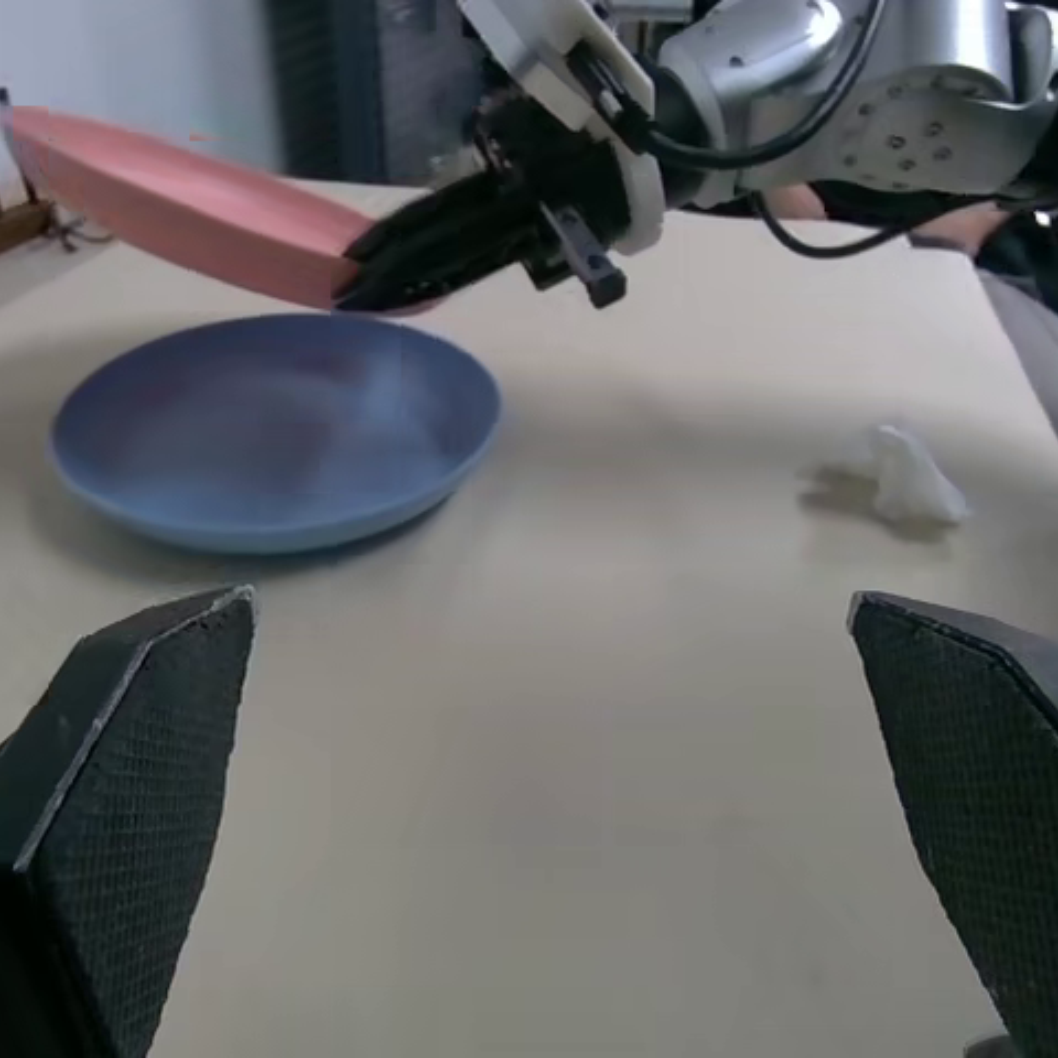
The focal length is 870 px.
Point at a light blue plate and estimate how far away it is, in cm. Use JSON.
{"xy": [322, 417], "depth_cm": 40.2}
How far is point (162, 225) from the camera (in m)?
0.32
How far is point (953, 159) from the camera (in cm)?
31.5
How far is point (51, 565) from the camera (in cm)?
32.0
